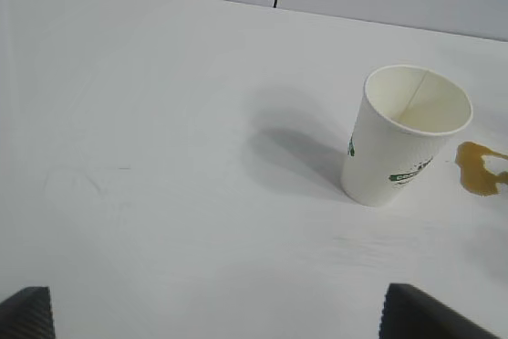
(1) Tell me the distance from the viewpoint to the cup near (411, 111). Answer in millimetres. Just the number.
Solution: 454
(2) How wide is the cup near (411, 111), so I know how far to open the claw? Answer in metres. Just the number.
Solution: 0.081
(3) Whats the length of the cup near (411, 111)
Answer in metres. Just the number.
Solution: 0.130
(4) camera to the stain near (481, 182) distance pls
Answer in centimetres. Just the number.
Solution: 51.6
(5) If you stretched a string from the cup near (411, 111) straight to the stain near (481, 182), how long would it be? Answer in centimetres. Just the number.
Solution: 13.4
